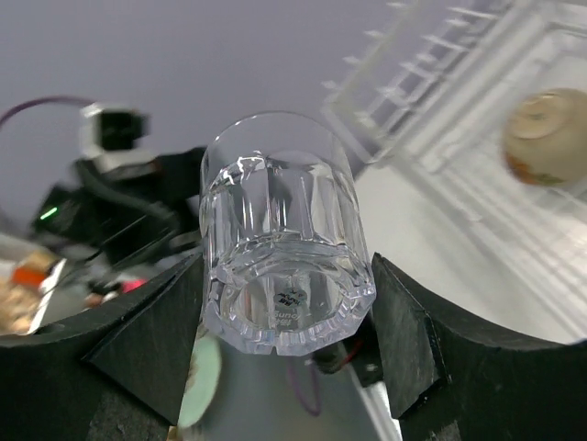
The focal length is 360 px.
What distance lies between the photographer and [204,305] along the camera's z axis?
0.13m

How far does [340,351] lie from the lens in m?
0.59

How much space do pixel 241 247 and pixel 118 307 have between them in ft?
0.16

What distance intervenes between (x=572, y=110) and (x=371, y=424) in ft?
1.53

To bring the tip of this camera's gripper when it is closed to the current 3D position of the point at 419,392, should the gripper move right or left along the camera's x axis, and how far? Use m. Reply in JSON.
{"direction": "right", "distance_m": 0.032}

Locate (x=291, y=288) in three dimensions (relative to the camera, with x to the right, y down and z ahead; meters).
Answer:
(-0.004, 0.026, 0.137)

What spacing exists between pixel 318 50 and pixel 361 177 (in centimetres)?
26.0

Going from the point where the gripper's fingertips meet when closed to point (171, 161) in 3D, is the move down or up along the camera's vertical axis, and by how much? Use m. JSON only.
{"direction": "up", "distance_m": 0.077}

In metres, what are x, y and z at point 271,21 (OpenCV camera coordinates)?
(-0.047, -0.313, 0.570)

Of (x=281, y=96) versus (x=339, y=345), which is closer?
(x=339, y=345)

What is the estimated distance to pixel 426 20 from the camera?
2.107 ft

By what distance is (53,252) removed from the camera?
1.087 feet

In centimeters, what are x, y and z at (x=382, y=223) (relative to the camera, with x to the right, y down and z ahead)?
(14.9, 0.9, 65.4)

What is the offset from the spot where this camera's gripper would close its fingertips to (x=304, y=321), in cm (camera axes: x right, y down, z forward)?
(0.7, 2.2, -0.8)

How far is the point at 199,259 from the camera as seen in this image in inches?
5.35

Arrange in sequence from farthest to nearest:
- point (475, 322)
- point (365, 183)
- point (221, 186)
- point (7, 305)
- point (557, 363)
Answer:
point (7, 305)
point (365, 183)
point (221, 186)
point (475, 322)
point (557, 363)

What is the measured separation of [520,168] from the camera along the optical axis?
16.53 inches

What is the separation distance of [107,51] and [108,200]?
1.169 ft

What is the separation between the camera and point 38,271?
154.2 cm

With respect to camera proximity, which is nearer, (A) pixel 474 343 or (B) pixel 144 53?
(A) pixel 474 343

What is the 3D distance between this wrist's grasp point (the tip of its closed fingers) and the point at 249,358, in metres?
0.70

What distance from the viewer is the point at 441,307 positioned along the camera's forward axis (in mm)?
91

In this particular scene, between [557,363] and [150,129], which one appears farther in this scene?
[150,129]

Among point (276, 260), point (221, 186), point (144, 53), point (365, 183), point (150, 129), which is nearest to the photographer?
point (276, 260)

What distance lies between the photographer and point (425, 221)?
58.5cm

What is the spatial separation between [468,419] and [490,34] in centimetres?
74.4

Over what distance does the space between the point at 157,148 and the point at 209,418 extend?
1.940 feet
